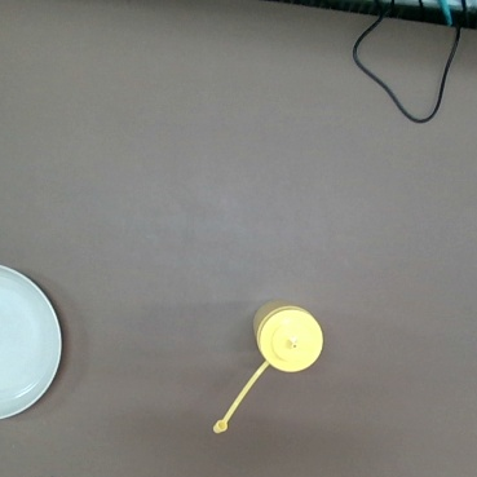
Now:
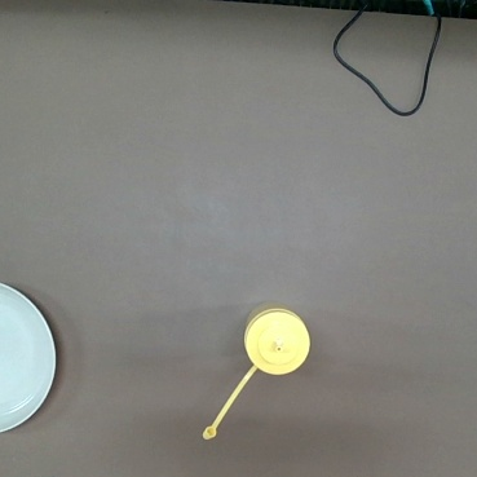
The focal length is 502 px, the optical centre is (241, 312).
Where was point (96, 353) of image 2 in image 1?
[101, 343]
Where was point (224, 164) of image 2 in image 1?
[239, 161]
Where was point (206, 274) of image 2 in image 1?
[216, 269]
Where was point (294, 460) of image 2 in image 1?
[294, 458]
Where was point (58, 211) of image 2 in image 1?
[70, 198]
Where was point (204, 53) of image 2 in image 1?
[225, 49]
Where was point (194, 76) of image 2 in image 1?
[214, 71]
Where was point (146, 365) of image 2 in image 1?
[152, 357]
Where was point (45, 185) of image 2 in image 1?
[59, 172]
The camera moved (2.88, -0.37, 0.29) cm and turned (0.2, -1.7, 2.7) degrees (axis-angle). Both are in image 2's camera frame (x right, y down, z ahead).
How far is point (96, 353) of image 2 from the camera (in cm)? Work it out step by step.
Same point in image 1: (101, 343)
Lens distortion: small
With the camera's turn undone = (101, 343) rotated by (-0.2, 1.7, -2.7) degrees = (119, 351)
Shift in x = 119 - 96 = 23 px
Pixels from centre = 119 - 241 = -122 px
Depth = (focal length * move right - pixels from centre * move ahead) / shift = (502 * 2.88 - (-122) * 0.29) / 23 = (1445.76 - (-35.38)) / 23 = 1481.14 / 23 = 64.4 cm
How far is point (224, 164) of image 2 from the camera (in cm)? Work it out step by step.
Same point in image 1: (239, 161)
Lens distortion: small
With the camera's turn undone = (239, 161) rotated by (-0.2, 1.7, -2.7) degrees = (247, 163)
Shift in x = 247 - 224 = 23 px
Pixels from centre = 247 - 241 = 6 px
Depth = (focal length * move right - pixels from centre * move ahead) / shift = (502 * 2.88 - 6 * 0.29) / 23 = (1445.76 - 1.74) / 23 = 1444.02 / 23 = 62.8 cm
